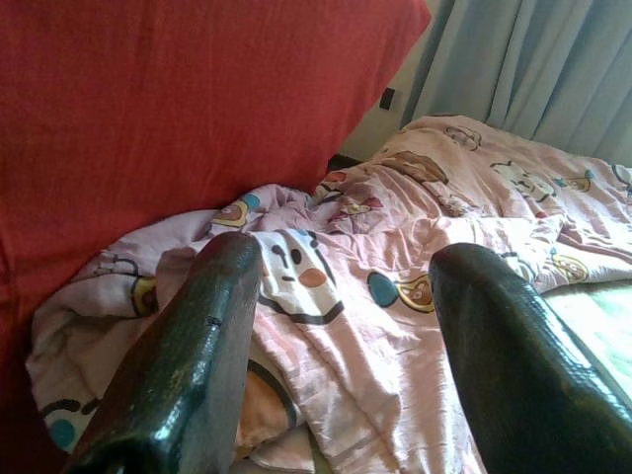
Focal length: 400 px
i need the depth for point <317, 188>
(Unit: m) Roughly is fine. I'd say 0.99 m.
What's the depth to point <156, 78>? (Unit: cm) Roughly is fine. Maybe 33 cm.
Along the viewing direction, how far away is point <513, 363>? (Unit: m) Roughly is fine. Maybe 0.06 m.
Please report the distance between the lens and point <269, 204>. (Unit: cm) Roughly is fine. About 68 cm.
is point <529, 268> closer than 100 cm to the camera yes
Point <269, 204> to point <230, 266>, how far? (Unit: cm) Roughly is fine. That's roughly 60 cm.
